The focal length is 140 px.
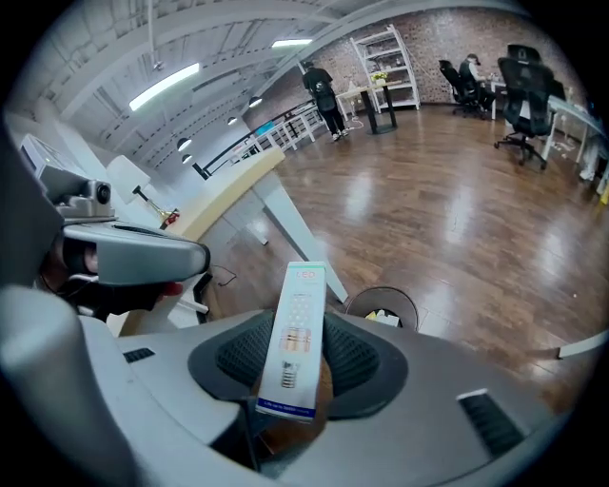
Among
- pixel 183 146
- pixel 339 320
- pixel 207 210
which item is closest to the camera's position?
pixel 339 320

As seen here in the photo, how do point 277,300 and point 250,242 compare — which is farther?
point 250,242

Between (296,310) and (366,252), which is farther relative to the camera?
(366,252)

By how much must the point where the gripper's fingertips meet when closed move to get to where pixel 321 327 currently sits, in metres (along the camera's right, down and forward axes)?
(0.021, 0.008, -0.014)

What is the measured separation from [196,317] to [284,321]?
139.8cm

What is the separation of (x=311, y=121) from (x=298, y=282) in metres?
5.306

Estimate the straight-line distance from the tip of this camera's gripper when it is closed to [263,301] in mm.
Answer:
956

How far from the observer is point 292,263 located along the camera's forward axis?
0.124 metres

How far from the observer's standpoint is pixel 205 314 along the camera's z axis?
111.3cm

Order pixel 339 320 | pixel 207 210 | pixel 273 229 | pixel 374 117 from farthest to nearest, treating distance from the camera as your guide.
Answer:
1. pixel 374 117
2. pixel 273 229
3. pixel 207 210
4. pixel 339 320

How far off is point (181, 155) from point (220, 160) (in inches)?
111.62

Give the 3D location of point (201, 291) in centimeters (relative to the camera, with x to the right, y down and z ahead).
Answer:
(-111.1, 55.4, 134.8)

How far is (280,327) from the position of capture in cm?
9.6

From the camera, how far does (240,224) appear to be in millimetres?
237

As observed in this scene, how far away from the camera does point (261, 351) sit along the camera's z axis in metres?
0.090

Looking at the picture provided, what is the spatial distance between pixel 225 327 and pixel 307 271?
0.241 feet

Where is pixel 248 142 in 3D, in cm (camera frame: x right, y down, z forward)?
(-110.9, -208.3, 255.2)

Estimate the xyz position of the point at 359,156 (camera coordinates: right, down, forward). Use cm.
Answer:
(72.0, -107.0, 157.8)

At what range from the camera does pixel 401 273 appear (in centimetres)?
65.2

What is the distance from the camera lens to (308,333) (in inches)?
3.58

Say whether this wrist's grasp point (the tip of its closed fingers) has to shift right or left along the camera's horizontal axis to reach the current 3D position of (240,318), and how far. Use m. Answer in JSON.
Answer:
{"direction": "left", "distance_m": 0.035}

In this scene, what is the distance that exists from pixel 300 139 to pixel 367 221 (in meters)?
4.043

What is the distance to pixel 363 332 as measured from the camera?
0.229ft

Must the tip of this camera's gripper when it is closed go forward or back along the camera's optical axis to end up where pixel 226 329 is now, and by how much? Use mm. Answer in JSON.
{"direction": "back", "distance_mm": 39}

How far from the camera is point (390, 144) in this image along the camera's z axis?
57.28 inches

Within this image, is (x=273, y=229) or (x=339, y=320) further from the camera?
(x=273, y=229)

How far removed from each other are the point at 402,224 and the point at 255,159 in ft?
3.038
